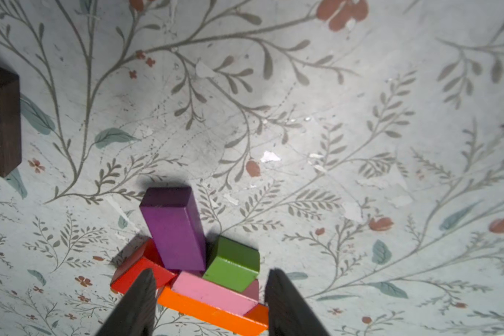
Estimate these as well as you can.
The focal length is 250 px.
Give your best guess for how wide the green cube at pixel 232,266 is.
3.3 centimeters
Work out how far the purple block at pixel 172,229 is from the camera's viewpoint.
14.8 centimeters
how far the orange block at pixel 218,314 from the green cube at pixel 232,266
7.0 centimeters
